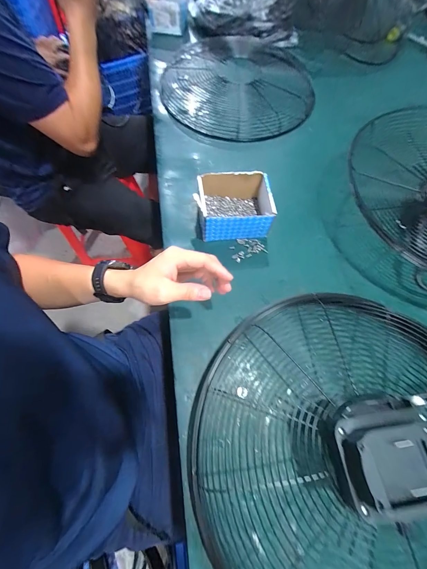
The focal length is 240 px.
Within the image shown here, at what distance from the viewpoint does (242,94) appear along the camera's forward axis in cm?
63.4

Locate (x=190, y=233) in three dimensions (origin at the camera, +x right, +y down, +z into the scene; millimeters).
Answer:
(-46, -101, 478)

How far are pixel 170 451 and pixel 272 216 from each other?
19.10 inches

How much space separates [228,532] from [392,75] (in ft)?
3.591

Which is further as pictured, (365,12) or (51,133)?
(365,12)

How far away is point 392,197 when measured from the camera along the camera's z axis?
1.542 ft

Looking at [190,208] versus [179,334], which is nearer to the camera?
[179,334]

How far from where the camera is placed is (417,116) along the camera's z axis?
0.488 meters

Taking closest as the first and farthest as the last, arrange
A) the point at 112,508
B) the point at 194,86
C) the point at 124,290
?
1. the point at 124,290
2. the point at 112,508
3. the point at 194,86

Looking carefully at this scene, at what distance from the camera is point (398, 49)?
2.372 ft

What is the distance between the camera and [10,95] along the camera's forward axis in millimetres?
468

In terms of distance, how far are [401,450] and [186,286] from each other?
293mm

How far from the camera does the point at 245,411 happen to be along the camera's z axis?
36.0 centimetres

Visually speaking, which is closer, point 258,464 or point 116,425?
point 258,464

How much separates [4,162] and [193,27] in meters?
0.706

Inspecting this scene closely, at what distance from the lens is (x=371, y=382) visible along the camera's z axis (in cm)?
36.2

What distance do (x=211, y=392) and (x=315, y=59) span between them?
0.967 meters

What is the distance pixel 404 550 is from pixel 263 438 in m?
0.193

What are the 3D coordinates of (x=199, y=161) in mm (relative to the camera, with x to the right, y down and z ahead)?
(-34, -288, 559)

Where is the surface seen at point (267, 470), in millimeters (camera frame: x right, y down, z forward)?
(75, 260, 328)

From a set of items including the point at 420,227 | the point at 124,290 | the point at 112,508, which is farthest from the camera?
the point at 420,227

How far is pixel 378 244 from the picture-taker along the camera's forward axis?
476mm

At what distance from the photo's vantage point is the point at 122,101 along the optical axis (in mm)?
1399
